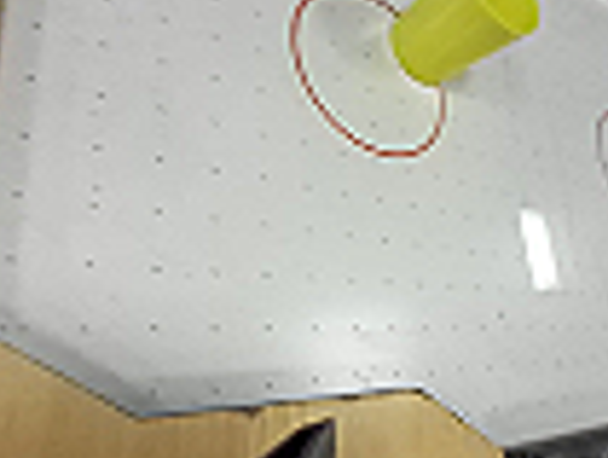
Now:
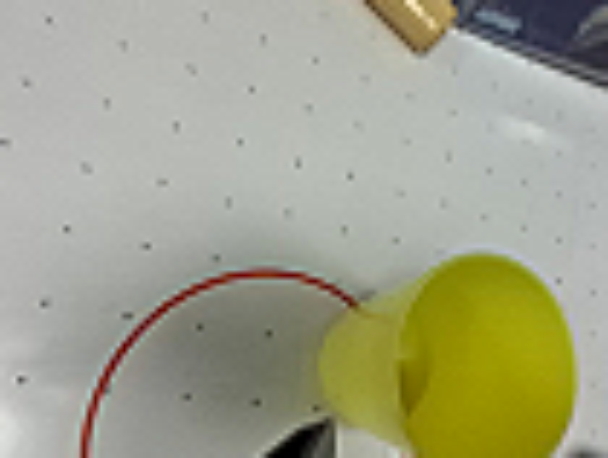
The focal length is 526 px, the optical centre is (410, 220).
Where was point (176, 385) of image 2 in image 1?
[328, 35]
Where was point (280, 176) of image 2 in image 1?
out of view
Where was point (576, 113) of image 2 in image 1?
out of view
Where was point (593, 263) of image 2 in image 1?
hidden
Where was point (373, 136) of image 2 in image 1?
out of view
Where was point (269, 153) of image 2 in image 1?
out of view
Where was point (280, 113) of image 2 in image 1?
out of view
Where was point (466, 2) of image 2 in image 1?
out of view
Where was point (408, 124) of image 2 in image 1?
out of view
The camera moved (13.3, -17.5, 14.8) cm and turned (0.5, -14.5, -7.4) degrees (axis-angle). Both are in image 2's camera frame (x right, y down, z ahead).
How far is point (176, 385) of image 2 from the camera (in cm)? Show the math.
Match in image 1: (328, 35)
Lens distortion: small
With the camera's turn undone = (328, 35) rotated by (-0.5, 14.5, 7.4) degrees = (486, 40)
Disparity in y = 40 - 385 = -345 px
Pixels from centre = 40 - 220 = -180 px
Depth = (focal length * move down - pixels from centre * move ahead) / disparity = (526 * (-17.5) - (-180) * 14.8) / (-345) = (-9205 - (-2664)) / (-345) = -6541 / (-345) = 19.0 cm
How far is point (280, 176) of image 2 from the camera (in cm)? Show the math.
Match in image 1: out of view, so can't triangulate
Estimated depth ≈ 22.6 cm
